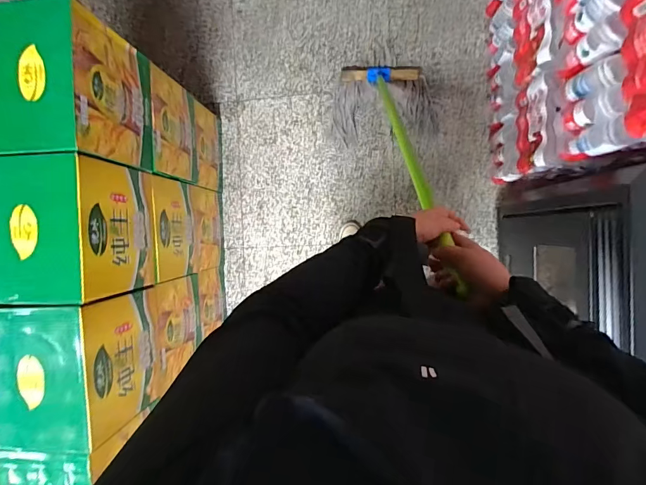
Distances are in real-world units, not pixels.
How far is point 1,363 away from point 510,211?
1417 millimetres

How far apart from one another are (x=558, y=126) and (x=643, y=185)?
0.284 meters

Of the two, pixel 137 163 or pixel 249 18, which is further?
pixel 249 18

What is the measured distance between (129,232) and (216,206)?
613 millimetres

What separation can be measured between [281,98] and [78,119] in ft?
2.910

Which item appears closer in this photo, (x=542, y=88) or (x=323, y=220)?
(x=542, y=88)

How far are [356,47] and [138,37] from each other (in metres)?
0.943

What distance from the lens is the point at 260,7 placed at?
144.7 cm

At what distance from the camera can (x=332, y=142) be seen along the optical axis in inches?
56.61

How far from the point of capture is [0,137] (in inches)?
28.90

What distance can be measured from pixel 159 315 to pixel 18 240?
0.377 m

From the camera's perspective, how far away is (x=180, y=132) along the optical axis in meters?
1.102

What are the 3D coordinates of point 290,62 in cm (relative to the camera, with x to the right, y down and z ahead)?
(-13.3, -71.4, 145.4)

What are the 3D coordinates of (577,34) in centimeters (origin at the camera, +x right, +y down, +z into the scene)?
(56.3, -46.3, 85.0)

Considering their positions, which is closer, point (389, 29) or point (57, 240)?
point (57, 240)

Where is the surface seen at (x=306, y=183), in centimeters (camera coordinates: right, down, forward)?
(-7.0, -23.5, 145.2)

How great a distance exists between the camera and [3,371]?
717 mm

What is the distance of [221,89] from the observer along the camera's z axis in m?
1.483

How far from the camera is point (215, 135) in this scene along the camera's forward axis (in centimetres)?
142.2

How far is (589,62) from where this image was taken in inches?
32.20

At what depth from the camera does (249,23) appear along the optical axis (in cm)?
145.3

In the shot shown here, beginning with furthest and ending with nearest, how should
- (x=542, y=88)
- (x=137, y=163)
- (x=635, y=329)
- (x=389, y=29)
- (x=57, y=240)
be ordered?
1. (x=389, y=29)
2. (x=542, y=88)
3. (x=137, y=163)
4. (x=57, y=240)
5. (x=635, y=329)

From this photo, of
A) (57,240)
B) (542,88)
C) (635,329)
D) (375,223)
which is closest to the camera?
(375,223)
